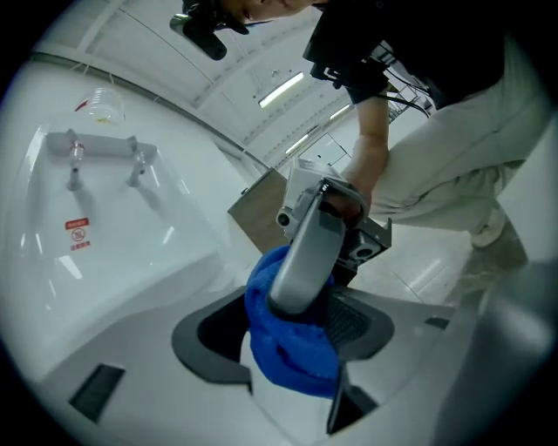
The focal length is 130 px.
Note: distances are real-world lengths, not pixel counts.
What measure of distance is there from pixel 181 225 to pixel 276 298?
218 millimetres

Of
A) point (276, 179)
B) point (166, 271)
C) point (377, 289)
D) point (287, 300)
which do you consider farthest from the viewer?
point (276, 179)

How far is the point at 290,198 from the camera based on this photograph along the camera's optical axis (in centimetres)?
15.8

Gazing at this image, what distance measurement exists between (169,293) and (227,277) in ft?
0.313

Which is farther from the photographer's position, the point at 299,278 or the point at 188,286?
the point at 188,286

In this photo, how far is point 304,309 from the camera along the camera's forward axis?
0.067 meters

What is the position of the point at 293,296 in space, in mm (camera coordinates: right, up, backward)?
(7, -42, -68)

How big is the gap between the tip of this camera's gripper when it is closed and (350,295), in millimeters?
57

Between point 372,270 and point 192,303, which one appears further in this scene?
point 372,270

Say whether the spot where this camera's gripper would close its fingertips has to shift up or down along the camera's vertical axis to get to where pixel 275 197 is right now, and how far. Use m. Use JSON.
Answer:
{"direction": "up", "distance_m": 0.225}

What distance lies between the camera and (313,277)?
0.242 ft

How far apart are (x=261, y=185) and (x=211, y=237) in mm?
734

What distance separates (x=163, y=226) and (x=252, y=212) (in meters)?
0.758

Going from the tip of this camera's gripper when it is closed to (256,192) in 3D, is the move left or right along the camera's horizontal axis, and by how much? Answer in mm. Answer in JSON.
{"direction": "left", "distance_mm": 174}

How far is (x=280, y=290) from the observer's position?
68 millimetres

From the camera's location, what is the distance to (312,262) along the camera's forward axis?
0.255ft

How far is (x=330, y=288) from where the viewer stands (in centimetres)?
7.3

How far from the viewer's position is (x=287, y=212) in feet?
0.543

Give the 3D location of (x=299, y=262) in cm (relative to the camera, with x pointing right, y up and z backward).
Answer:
(1.1, -2.4, -7.6)

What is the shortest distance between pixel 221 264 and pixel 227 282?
0.095ft

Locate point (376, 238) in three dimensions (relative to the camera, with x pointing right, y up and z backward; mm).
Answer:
(97, -16, -116)

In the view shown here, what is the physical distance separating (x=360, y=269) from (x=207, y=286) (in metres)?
0.622

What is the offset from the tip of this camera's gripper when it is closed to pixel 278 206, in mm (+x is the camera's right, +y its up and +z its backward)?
(-20, 165, -783)

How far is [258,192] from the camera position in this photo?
0.903m

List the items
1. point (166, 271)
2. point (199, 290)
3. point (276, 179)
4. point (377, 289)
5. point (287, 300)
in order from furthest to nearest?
point (276, 179) > point (377, 289) > point (199, 290) > point (166, 271) > point (287, 300)

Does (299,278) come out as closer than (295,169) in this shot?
Yes

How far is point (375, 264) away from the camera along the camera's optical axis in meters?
0.498
